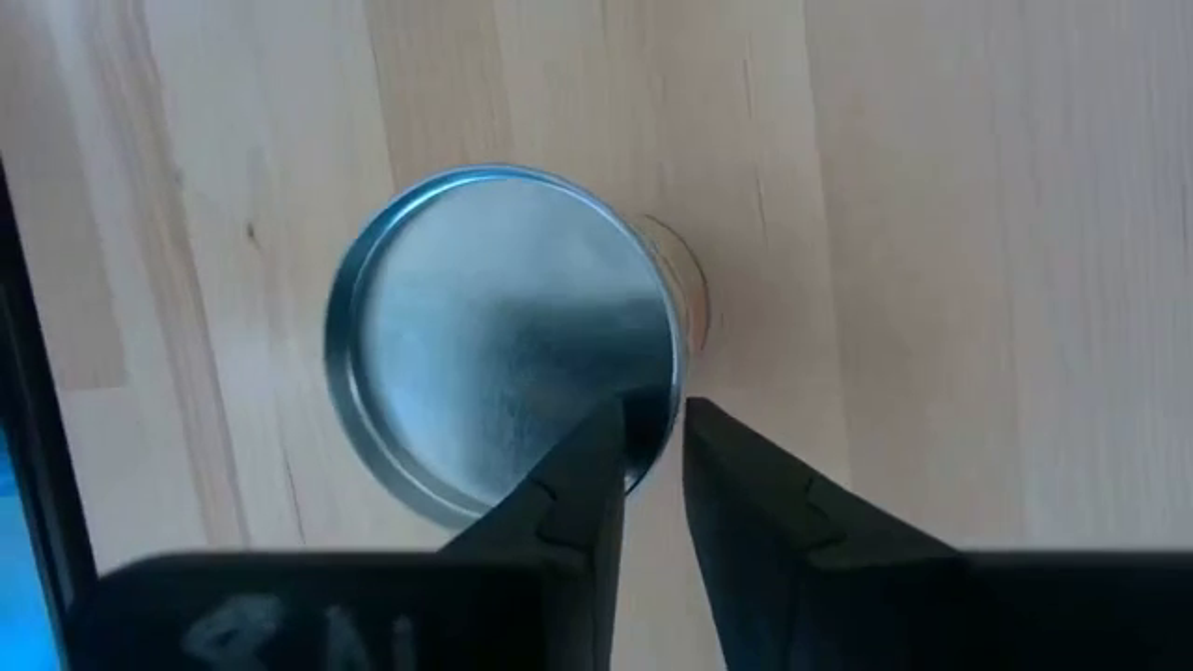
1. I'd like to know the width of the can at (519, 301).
Roughly 7.3 centimeters.
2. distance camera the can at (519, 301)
Roughly 11.7 centimeters from the viewpoint.
